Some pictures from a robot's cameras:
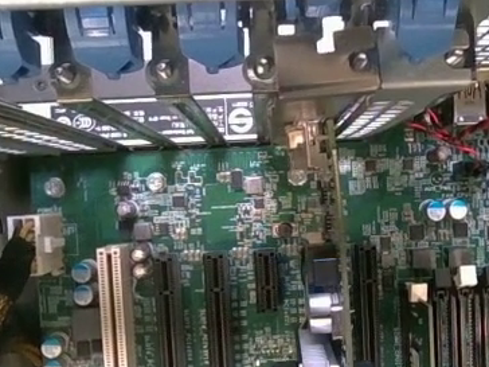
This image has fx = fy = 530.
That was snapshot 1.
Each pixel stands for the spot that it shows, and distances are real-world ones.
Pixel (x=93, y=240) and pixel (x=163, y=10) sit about 13.9 cm from each other.
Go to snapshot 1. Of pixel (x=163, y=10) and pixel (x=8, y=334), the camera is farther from pixel (x=8, y=334).
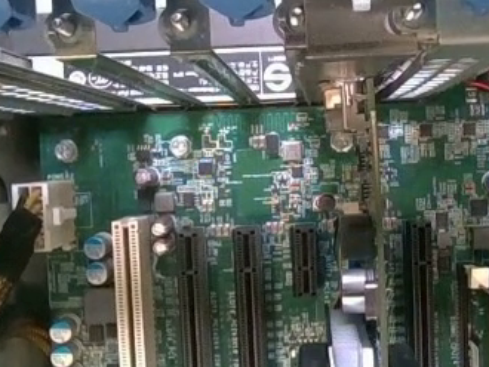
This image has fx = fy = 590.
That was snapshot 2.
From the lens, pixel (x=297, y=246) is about 20.7 cm away.
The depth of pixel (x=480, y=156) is 20.4 cm.
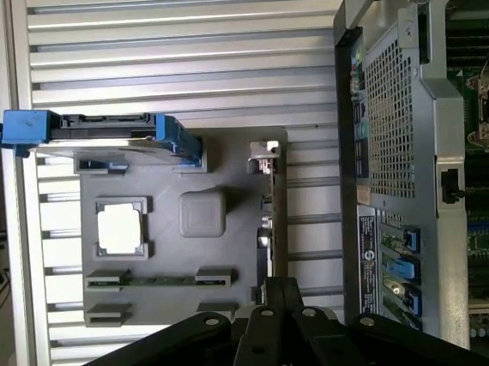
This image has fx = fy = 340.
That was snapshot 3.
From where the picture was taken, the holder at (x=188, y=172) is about 32.4 cm away.
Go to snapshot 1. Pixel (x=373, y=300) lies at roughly 21.3 cm from the camera.
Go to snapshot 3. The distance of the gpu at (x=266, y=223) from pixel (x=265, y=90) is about 15.2 cm.
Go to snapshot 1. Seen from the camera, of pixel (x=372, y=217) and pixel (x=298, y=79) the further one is pixel (x=372, y=217).
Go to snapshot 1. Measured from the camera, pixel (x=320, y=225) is 21.8 cm away.
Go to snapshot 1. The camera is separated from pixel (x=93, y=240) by 22.2 cm.
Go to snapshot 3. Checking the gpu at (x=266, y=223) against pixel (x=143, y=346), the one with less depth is pixel (x=143, y=346).
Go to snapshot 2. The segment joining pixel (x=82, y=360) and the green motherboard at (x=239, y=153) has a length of 9.5 cm.
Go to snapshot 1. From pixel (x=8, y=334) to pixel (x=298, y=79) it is 15.7 cm.
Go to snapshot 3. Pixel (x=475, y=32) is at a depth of 32.7 cm.
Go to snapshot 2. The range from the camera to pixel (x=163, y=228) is 20.8 cm.
